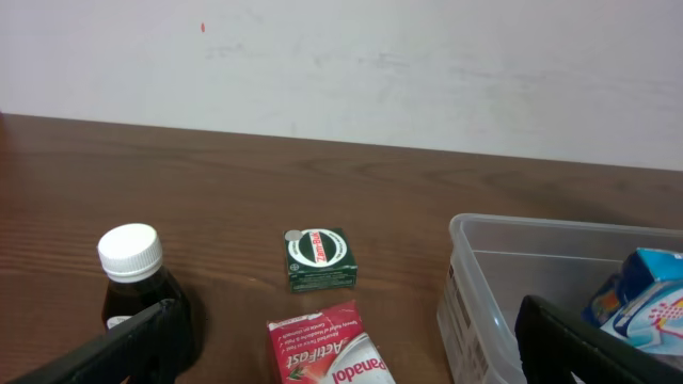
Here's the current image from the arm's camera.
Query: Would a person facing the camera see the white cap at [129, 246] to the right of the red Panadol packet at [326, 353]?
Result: yes
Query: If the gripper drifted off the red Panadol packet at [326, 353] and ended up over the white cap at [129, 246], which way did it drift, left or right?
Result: left
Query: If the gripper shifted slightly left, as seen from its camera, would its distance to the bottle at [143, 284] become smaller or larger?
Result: smaller
